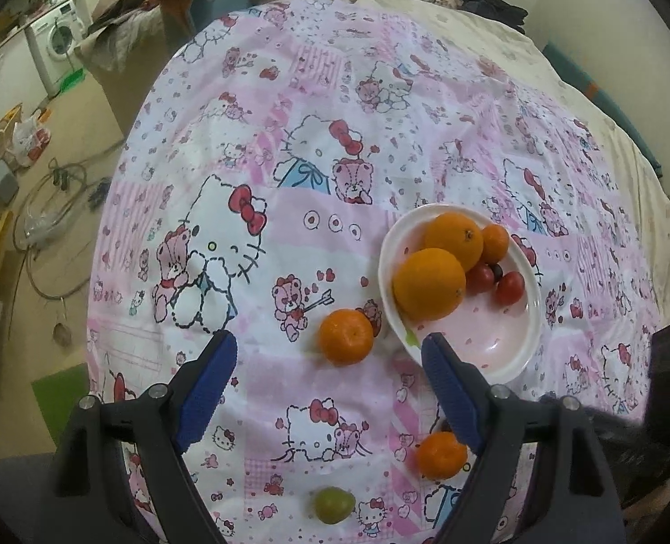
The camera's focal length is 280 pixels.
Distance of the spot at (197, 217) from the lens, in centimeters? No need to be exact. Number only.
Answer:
21
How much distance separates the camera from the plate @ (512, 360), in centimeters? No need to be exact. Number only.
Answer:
22
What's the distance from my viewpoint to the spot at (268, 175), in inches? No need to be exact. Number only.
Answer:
10
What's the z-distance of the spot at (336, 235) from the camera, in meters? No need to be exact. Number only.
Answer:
0.25
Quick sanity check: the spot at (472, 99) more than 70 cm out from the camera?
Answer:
no
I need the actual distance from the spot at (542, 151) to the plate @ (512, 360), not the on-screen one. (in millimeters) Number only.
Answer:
411
